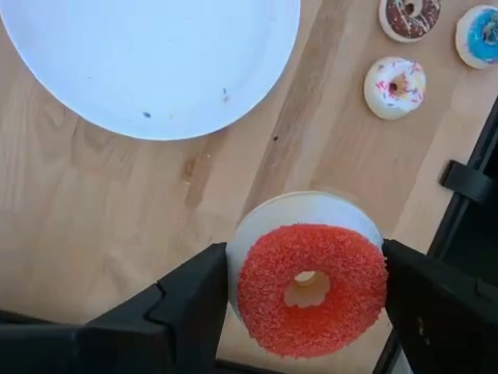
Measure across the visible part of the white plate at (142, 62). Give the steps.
Physical size ≈ 17.1 cm
Edge pixels: (31, 70), (282, 70)
Size in the image = 282 − 31 = 251 px
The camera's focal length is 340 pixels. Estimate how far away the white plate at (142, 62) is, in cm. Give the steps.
Depth = focal length × physical size ÷ size in the image = 340 × 17.1 ÷ 251 = 23.2 cm
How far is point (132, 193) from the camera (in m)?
0.263
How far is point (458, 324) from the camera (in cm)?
6.7
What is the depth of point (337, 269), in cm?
9.2
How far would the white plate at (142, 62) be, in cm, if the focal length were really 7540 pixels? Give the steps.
Depth = focal length × physical size ÷ size in the image = 7540 × 17.1 ÷ 251 = 513.7 cm
